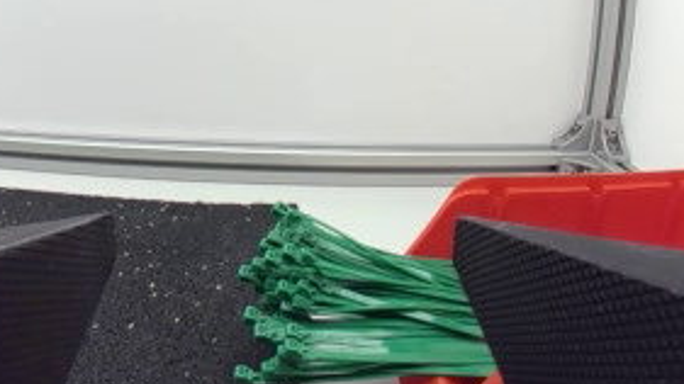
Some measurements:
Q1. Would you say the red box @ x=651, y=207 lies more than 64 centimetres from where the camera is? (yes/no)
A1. No.

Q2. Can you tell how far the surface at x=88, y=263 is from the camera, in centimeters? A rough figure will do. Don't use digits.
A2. Ten centimetres.

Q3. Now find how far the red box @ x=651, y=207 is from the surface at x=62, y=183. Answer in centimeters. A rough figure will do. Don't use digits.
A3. Fifty-seven centimetres.

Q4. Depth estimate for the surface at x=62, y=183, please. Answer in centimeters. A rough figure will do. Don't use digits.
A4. Fifty-seven centimetres.

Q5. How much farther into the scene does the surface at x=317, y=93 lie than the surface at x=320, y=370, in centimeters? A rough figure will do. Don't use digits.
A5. Thirty-eight centimetres.

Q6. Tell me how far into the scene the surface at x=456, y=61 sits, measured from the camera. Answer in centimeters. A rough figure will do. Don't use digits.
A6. Sixty-three centimetres.

